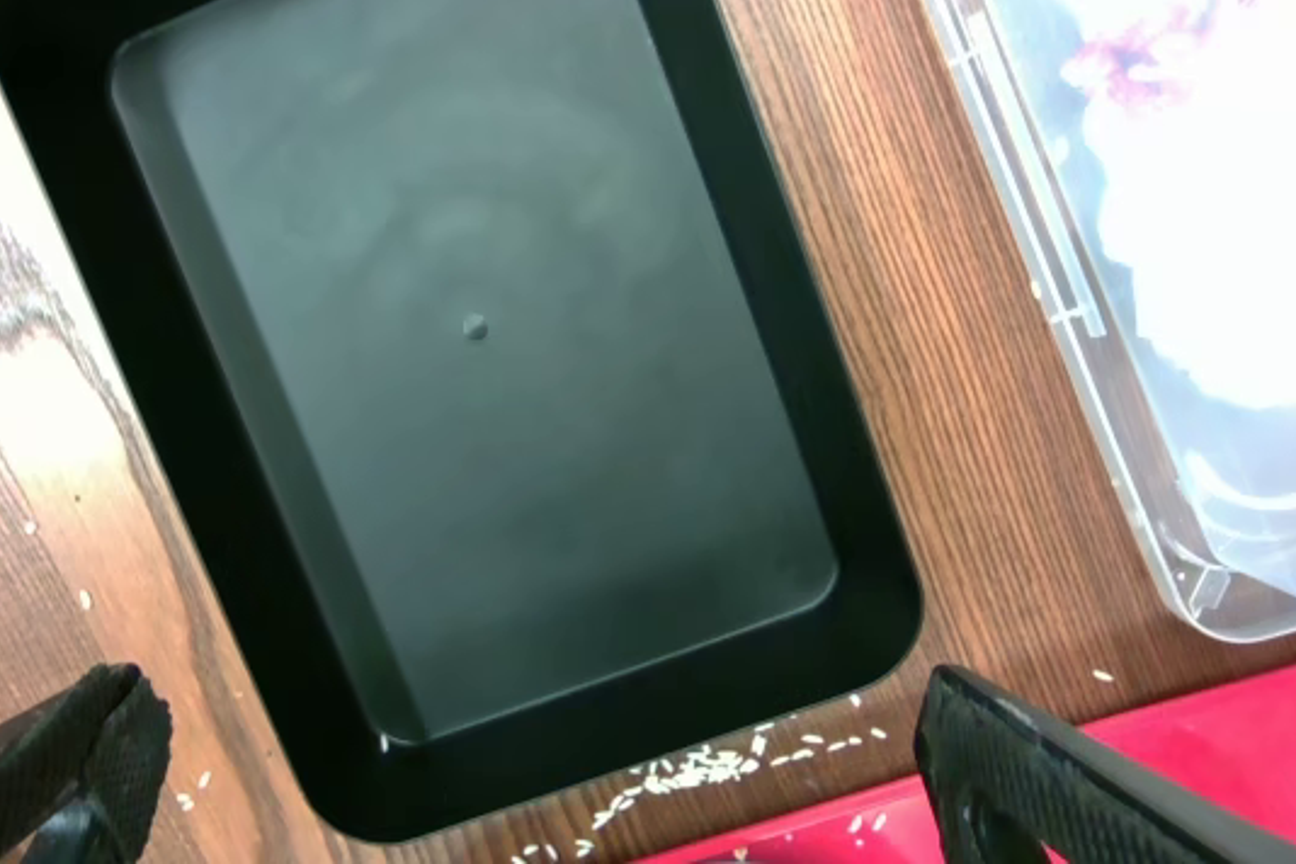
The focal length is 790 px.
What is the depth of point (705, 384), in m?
0.254
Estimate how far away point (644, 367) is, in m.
0.255
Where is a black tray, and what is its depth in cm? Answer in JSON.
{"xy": [421, 200], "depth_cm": 25.2}
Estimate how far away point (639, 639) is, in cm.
26.5
